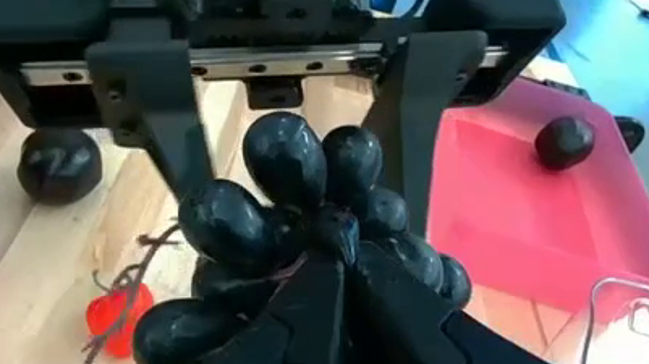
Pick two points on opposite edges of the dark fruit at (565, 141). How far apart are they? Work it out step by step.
Physical size ≈ 5.1 cm
Edges: (554, 119), (576, 163)
Size in the image = sqrt((576 - 554)^2 + (163 - 119)^2) = 49 px
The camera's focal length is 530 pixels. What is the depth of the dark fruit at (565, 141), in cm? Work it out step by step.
Depth = focal length * physical size / size in the image = 530 * 5.1 / 49 = 55.2 cm
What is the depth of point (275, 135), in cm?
12.1
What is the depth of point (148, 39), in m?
0.15
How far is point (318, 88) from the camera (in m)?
0.58
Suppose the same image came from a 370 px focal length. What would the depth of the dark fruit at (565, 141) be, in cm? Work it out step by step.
Depth = focal length * physical size / size in the image = 370 * 5.1 / 49 = 38.5 cm
